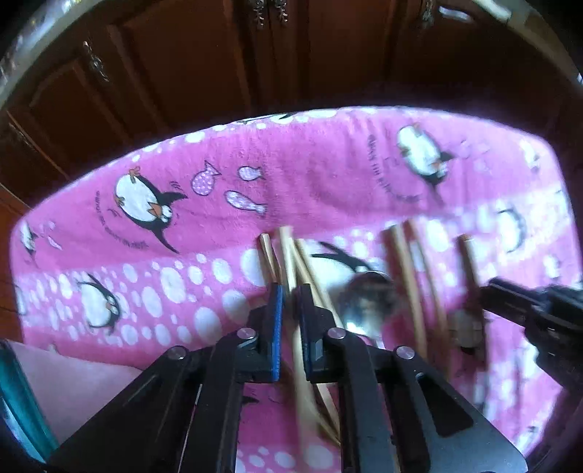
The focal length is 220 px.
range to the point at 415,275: 5.3 inches
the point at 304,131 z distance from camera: 4.8 inches
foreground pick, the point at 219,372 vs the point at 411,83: the point at 219,372
